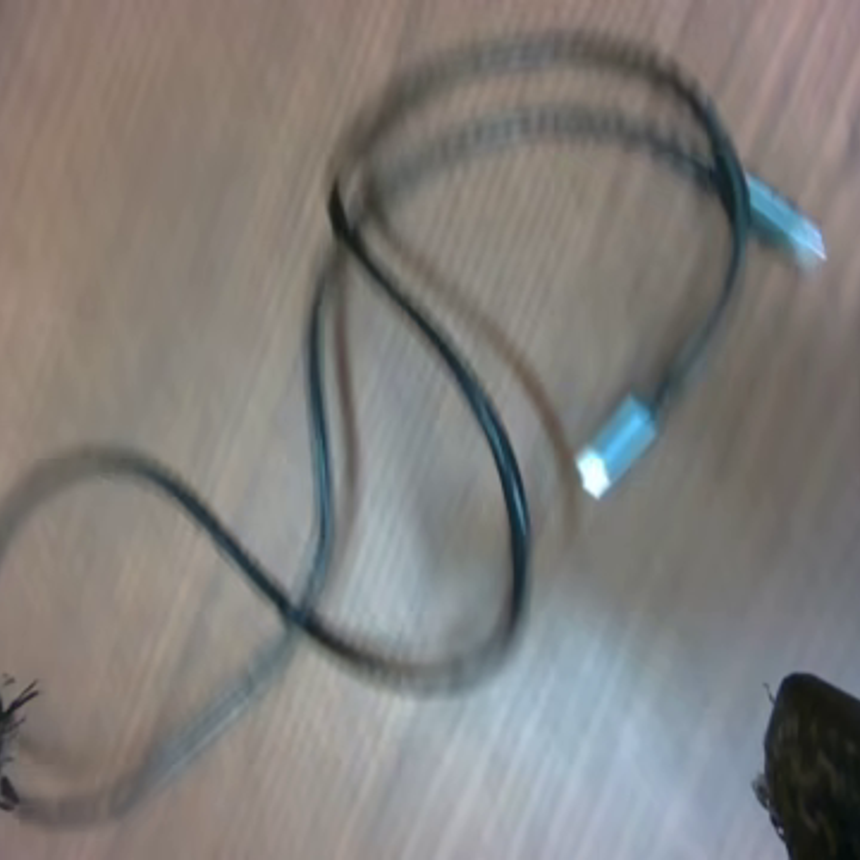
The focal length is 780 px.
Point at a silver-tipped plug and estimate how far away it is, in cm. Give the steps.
Pixel: (627, 433)
Endpoints: (583, 485), (648, 409)
Size in the image = sqrt((648 - 583)**2 + (485 - 409)**2) = 100 px
Physical size ~ 3.0 cm
Distance = focal length * physical size / size in the image = 780 * 3.0 / 100 = 23.4 cm
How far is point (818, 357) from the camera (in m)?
0.22
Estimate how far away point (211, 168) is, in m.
0.27
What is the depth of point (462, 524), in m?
0.25
